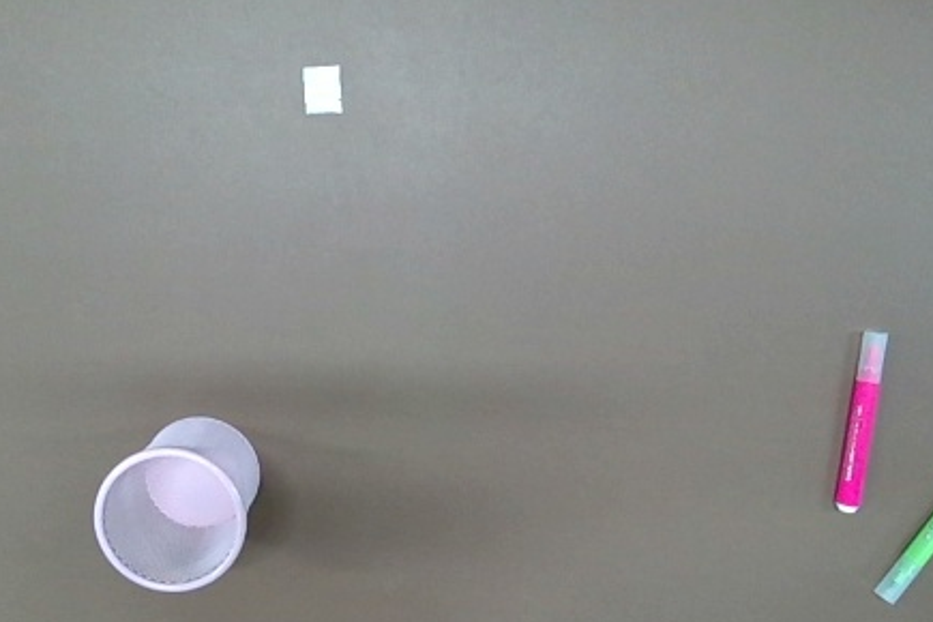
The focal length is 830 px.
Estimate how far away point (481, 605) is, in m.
0.62
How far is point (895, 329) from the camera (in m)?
0.58
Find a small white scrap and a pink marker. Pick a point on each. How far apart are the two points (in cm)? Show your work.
Small white scrap: at (318, 80), depth ~ 54.4 cm
Pink marker: at (863, 415), depth ~ 58.3 cm
Offset across the image ~ 44.2 cm
Depth offset = 58.3 - 54.4 = 3.9 cm
Total distance = sqrt(offset across the image**2 + depth offset**2) = sqrt(44.2**2 + 3.9**2) = 44.4 cm
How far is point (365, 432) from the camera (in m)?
0.59
